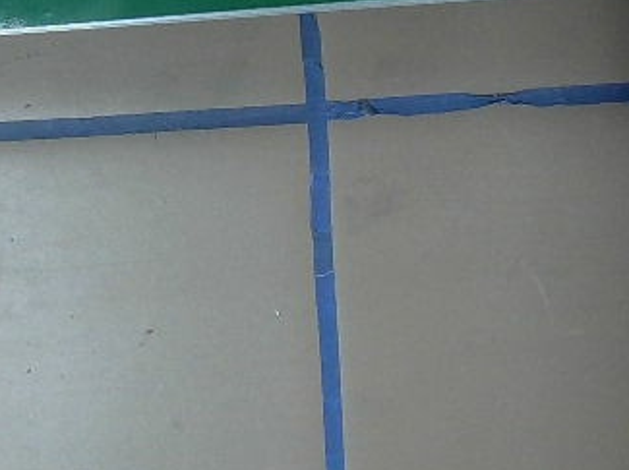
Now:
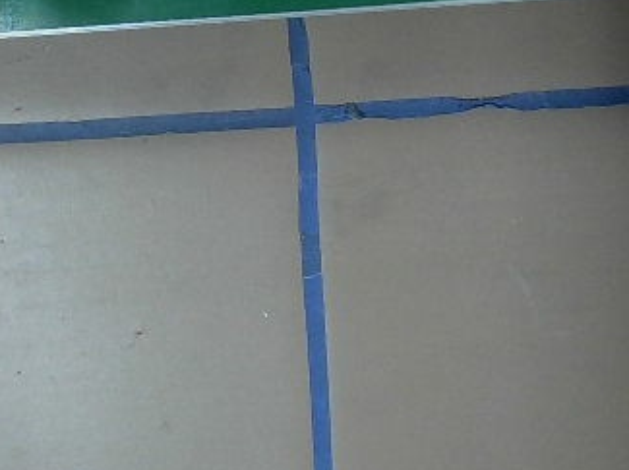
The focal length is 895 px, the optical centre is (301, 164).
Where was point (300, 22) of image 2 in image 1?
[312, 18]
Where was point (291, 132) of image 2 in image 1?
[303, 129]
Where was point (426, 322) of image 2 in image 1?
[439, 320]
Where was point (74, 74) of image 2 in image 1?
[84, 70]
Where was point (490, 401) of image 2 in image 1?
[504, 400]
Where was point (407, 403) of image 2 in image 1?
[420, 402]
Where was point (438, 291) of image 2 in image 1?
[451, 289]
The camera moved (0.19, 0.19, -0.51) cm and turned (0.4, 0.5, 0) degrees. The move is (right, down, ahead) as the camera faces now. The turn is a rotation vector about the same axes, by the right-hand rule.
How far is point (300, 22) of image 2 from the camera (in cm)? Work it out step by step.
Match in image 1: (312, 18)
Lens distortion: small
Without the rotation = (312, 18) rotated by (-0.4, -0.5, 0) degrees = (304, 24)
Parallax in x = 304 − 300 = 4 px, too small to triangulate
Depth by eye ≈ 45.5 cm
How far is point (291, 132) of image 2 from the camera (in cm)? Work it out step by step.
Match in image 1: (303, 129)
Lens distortion: small
Without the rotation = (303, 129) rotated by (-0.4, -0.5, 0) degrees = (295, 135)
Parallax in x = 295 − 291 = 4 px, too small to triangulate
Depth by eye ≈ 46.2 cm
